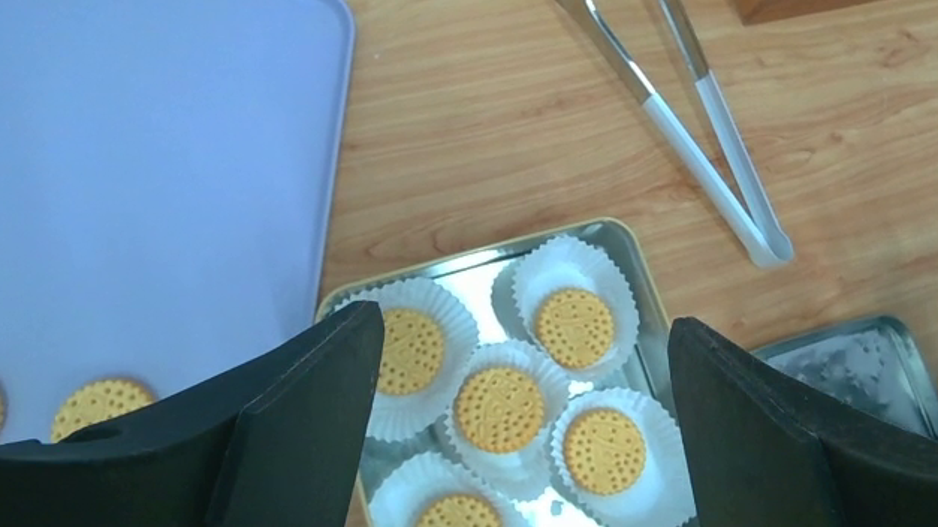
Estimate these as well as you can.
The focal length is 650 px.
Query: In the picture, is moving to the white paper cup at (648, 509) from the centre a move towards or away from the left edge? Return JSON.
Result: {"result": "away from"}
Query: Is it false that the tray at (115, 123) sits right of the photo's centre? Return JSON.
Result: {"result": "yes"}
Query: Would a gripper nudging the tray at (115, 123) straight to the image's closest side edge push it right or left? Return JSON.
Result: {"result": "left"}
